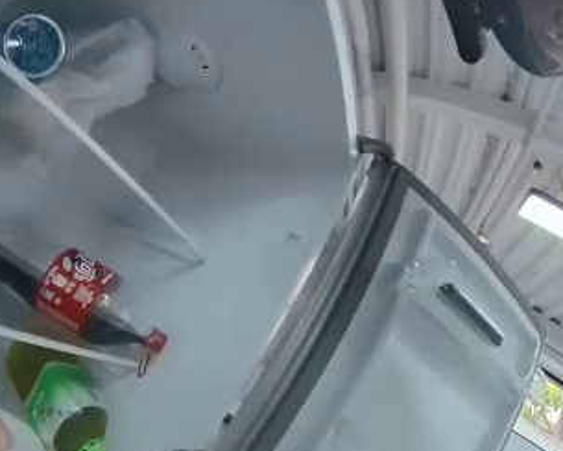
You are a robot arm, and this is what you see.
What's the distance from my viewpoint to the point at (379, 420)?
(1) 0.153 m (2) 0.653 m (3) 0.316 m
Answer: (3) 0.316 m
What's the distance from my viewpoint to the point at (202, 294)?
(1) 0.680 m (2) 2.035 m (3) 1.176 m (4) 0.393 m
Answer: (4) 0.393 m
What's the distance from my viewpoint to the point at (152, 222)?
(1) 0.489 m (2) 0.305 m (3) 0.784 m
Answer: (1) 0.489 m
